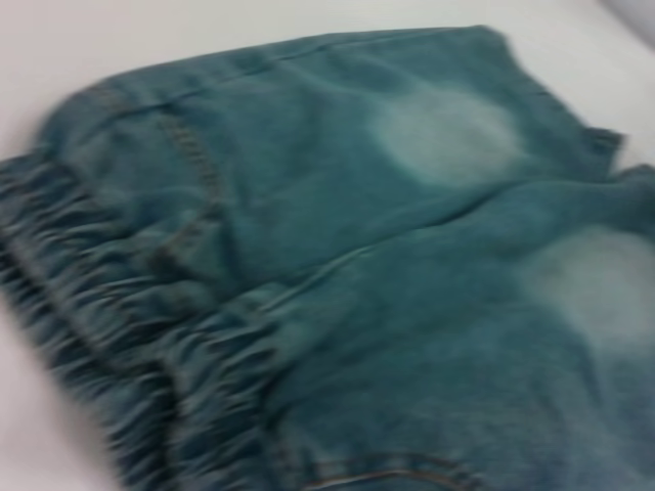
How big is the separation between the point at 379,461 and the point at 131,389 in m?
0.101

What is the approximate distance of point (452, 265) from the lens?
335mm

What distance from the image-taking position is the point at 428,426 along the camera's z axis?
0.891 ft

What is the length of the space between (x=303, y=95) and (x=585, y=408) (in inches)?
9.38

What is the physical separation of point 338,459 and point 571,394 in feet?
0.502

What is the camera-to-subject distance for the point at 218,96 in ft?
1.131

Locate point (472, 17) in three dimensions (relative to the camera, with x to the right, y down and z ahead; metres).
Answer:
(0.146, -0.223, 0.605)

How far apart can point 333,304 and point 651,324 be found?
9.57 inches

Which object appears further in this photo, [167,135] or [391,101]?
[391,101]

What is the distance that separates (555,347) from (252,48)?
25.3cm

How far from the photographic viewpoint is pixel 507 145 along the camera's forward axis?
47.5cm

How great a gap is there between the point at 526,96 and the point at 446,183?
7.49 inches

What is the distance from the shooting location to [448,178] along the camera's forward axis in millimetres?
407

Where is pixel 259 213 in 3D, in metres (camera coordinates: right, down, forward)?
(-0.030, -0.017, 0.301)

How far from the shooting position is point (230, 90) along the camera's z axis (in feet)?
1.159

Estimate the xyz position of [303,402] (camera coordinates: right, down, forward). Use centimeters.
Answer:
(-0.7, 6.2, 25.3)

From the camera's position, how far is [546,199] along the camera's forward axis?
0.392 meters

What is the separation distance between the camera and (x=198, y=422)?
22.5 centimetres

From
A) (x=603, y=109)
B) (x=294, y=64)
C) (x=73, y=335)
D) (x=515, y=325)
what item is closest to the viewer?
(x=73, y=335)

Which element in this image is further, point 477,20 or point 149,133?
point 477,20

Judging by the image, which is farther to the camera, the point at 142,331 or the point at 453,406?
the point at 453,406

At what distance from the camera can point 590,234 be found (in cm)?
42.7

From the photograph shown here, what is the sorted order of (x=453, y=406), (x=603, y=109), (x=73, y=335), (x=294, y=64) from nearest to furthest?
(x=73, y=335)
(x=453, y=406)
(x=294, y=64)
(x=603, y=109)
